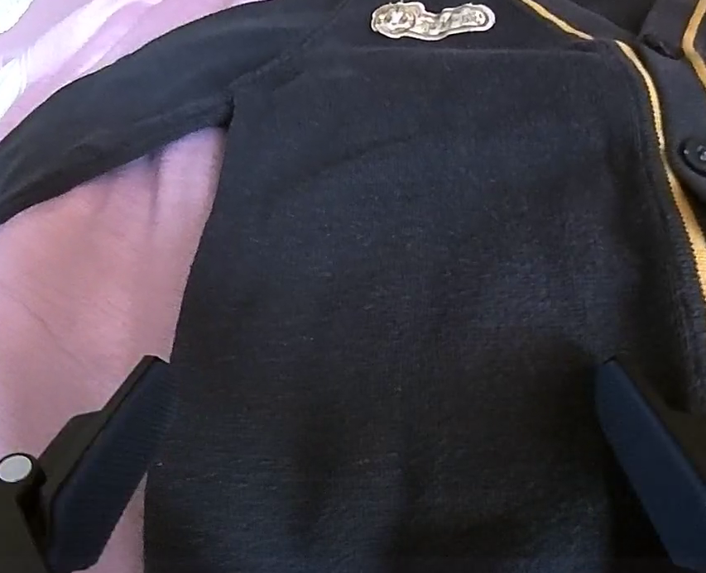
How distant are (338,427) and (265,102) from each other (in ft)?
0.45

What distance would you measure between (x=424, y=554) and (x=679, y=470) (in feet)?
0.18

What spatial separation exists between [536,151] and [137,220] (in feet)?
0.53

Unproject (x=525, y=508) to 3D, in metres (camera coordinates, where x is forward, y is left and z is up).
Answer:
(0.098, -0.036, -0.048)

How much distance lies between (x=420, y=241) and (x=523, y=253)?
0.095 feet

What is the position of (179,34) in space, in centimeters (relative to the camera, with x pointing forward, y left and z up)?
(27.2, 10.9, 15.0)

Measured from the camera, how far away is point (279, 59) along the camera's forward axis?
217 mm

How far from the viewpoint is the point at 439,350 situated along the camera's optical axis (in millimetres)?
124

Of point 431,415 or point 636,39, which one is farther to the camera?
point 636,39

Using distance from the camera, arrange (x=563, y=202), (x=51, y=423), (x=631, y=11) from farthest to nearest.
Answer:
(x=631, y=11) > (x=51, y=423) > (x=563, y=202)

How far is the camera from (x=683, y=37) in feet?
0.51

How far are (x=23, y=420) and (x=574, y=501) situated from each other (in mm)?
179

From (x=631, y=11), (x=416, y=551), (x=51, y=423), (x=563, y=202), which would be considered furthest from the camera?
(x=631, y=11)

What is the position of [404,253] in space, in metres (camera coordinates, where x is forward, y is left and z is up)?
(0.142, -0.014, 0.009)

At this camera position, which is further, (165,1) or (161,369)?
(165,1)

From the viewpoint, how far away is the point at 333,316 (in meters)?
0.14

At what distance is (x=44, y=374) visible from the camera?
16.7 centimetres

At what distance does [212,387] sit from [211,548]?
0.151 ft

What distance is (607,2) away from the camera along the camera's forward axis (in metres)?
0.19

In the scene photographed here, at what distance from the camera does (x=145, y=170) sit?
0.22m

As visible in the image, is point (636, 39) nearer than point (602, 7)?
Yes

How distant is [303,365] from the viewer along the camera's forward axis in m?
0.13

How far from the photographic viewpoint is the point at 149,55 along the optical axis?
0.870ft
